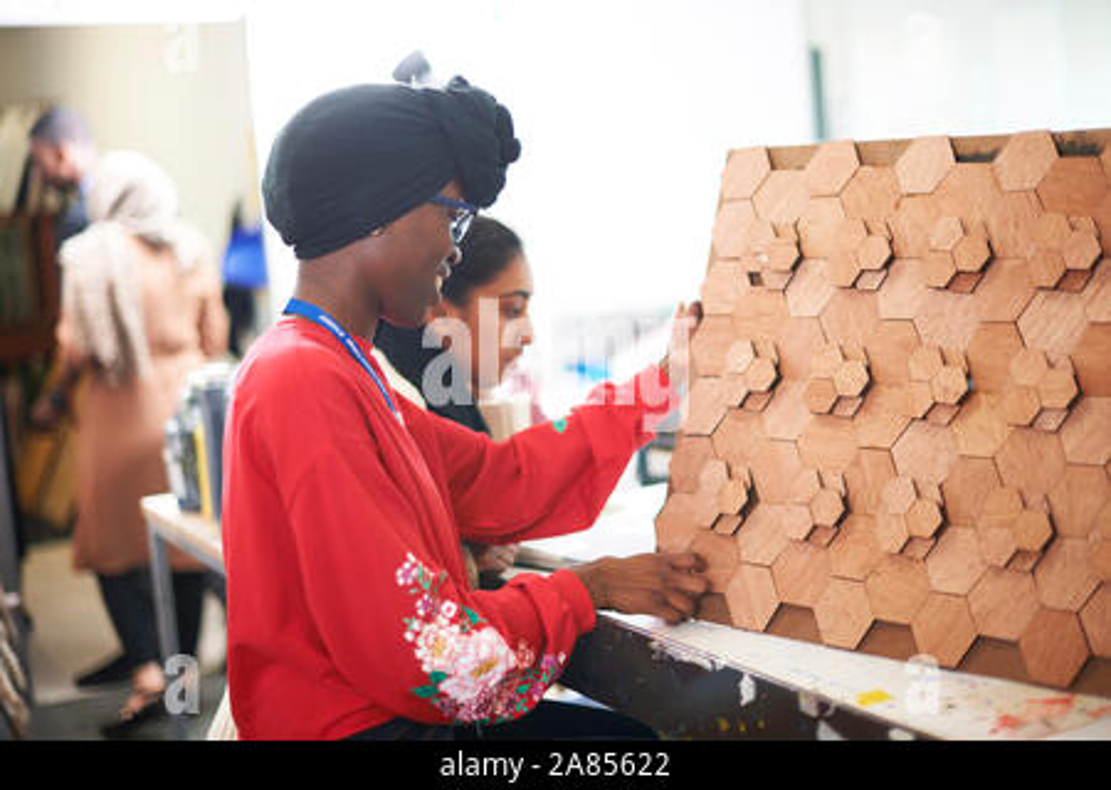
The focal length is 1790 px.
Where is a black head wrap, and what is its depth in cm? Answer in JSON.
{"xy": [381, 159], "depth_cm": 204.8}
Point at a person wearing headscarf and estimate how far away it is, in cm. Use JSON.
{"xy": [401, 462], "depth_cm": 204.6}
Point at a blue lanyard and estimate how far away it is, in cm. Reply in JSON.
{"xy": [344, 339], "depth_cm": 210.8}
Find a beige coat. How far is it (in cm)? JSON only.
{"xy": [139, 411], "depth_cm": 436.9}
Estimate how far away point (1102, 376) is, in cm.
184.8
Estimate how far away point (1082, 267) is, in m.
1.842
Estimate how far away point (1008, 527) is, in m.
1.896
